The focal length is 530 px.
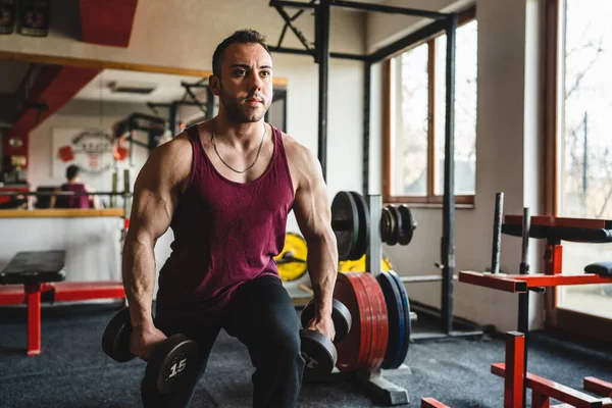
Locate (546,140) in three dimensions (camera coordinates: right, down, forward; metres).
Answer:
(1.45, -0.39, 3.23)

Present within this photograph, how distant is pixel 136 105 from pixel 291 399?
350cm

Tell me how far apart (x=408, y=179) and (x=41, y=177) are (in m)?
2.93

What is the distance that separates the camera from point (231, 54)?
1459 mm

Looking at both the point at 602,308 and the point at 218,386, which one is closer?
the point at 218,386

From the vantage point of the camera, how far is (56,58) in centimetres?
388

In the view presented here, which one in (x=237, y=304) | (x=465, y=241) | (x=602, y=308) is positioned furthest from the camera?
(x=465, y=241)

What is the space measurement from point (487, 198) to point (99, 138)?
2.93m

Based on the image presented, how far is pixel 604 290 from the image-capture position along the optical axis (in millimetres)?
2963

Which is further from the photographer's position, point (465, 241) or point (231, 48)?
point (465, 241)

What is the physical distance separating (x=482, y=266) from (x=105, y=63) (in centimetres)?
309

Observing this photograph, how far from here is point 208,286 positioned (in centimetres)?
143

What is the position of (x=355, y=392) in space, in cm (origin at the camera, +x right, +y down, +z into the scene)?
(22, 85, 242)

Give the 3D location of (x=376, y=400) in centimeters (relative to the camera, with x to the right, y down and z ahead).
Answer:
(30, 84, 229)

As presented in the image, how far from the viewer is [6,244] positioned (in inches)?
153

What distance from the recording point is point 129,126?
4246 mm

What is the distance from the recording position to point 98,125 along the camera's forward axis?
420cm

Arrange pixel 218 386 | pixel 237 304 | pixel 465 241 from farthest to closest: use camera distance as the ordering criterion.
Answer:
pixel 465 241, pixel 218 386, pixel 237 304

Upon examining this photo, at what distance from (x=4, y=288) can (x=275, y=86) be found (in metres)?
2.54

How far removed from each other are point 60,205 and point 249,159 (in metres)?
3.09

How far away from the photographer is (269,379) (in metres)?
1.24

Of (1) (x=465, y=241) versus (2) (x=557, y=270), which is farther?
(1) (x=465, y=241)

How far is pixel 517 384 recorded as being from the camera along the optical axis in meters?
1.94
